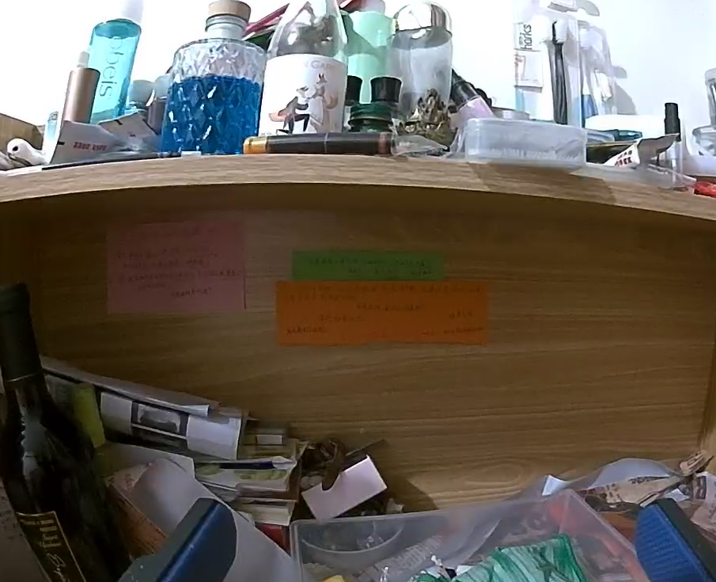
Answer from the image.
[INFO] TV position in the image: Not in the image
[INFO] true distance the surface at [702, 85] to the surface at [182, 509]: 72.6 cm
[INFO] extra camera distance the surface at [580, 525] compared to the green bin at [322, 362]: Not found
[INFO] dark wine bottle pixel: [34, 456]
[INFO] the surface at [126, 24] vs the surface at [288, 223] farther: The surface at [288, 223]
